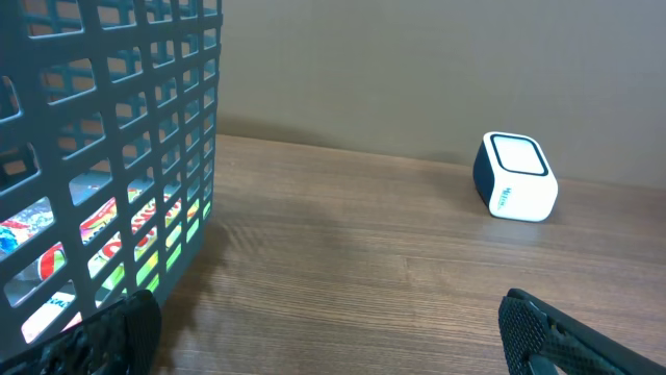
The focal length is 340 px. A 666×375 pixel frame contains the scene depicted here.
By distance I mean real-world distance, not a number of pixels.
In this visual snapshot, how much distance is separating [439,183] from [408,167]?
0.067 m

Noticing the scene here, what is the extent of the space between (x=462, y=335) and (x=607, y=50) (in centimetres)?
50.7

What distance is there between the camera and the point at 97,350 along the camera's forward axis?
0.232 ft

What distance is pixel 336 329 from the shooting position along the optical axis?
11.65 inches

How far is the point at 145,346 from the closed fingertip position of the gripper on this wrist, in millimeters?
50

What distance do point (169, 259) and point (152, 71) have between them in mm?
163

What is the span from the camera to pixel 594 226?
487 millimetres

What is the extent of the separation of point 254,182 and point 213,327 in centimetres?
24.9

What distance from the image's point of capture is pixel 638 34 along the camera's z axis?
0.500 metres

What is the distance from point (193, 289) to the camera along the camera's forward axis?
1.043 ft

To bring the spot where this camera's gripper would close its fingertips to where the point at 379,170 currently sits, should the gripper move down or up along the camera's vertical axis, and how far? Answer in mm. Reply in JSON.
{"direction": "up", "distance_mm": 64}

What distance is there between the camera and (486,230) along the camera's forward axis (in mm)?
452

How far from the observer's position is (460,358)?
0.928 ft

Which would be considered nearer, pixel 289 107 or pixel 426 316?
pixel 426 316

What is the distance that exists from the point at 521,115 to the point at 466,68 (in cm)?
13.2

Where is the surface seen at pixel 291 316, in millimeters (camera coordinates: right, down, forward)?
(-38, 115, 303)

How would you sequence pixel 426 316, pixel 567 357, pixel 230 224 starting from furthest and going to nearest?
1. pixel 230 224
2. pixel 426 316
3. pixel 567 357

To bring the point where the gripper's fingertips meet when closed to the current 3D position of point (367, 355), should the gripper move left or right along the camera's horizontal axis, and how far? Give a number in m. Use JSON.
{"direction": "right", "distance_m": 0.029}

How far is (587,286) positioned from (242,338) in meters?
0.374

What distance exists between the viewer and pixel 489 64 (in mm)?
542

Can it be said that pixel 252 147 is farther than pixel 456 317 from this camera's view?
Yes

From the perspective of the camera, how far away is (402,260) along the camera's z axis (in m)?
0.383

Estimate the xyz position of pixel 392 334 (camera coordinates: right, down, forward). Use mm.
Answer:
(52, 129, 296)

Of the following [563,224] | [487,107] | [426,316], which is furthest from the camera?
[487,107]

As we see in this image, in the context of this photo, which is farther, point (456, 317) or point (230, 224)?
point (230, 224)

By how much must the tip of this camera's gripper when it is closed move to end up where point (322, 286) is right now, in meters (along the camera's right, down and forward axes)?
(-0.011, 0.065, 0.243)

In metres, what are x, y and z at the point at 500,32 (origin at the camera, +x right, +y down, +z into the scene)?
(0.256, -0.240, 0.517)
